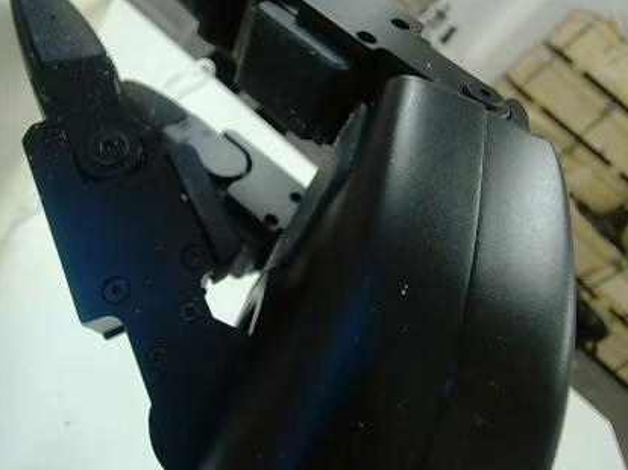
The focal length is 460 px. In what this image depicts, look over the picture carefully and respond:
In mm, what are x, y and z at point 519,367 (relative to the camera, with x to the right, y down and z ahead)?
(22, 14, 56)

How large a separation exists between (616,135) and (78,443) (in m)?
2.887

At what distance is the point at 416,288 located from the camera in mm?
56

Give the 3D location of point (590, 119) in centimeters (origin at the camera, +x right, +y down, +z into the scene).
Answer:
(141.4, -60.5, 250.7)

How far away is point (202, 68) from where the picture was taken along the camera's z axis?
21.52 inches

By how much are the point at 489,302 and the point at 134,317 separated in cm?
4.8

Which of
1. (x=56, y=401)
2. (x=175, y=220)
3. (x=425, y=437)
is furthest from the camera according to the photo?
(x=56, y=401)

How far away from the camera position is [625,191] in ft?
8.553

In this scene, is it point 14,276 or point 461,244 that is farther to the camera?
point 14,276

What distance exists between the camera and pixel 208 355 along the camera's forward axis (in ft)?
0.225

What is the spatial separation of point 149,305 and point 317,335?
29mm

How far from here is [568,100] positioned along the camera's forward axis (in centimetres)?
250.6

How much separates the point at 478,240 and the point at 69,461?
216 millimetres

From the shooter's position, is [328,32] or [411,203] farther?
[328,32]

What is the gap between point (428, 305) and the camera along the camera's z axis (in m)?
0.055

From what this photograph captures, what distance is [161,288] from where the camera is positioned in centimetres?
6.9

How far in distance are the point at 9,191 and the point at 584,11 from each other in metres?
2.900

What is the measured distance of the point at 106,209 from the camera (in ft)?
0.230

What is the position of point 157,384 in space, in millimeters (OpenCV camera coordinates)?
(-23, 22, 66)

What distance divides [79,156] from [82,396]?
0.194m

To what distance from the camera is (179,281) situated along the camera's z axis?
70 mm

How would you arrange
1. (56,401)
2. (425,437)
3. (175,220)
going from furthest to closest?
1. (56,401)
2. (175,220)
3. (425,437)

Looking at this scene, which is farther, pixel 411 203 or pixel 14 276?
pixel 14 276
